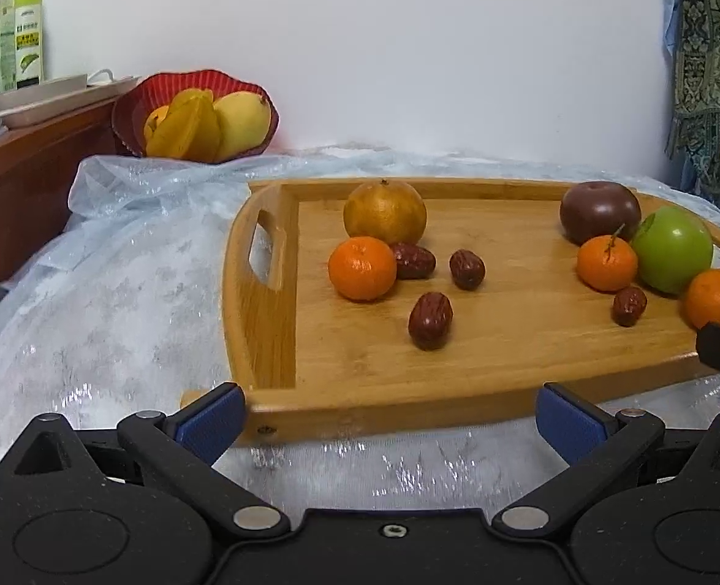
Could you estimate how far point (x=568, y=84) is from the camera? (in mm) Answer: 658 millimeters.
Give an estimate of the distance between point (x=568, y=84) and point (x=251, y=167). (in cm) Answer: 55 centimeters.
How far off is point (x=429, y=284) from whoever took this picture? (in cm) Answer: 27 centimeters.
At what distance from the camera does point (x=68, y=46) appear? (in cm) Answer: 57 centimeters.
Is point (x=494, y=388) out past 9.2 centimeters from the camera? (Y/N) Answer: Y.
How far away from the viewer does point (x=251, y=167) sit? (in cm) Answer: 44 centimeters.
